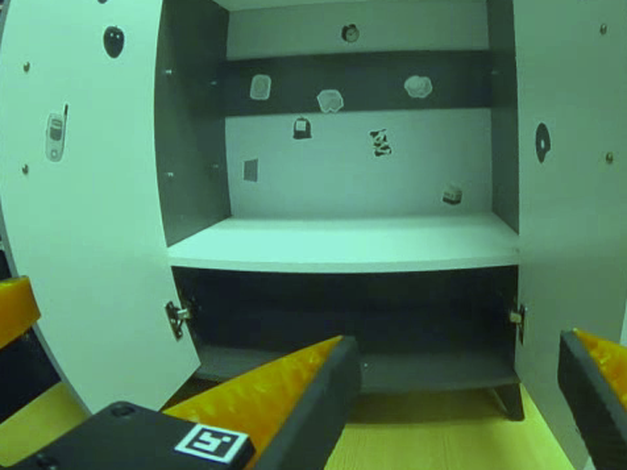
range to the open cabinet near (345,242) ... 58.4 centimetres
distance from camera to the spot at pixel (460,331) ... 64.3 centimetres
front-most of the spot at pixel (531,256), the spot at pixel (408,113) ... The spot at pixel (531,256)
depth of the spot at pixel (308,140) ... 75.1 centimetres
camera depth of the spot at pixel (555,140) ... 31.1 centimetres
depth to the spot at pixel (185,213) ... 64.2 centimetres
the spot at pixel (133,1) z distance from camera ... 41.9 centimetres
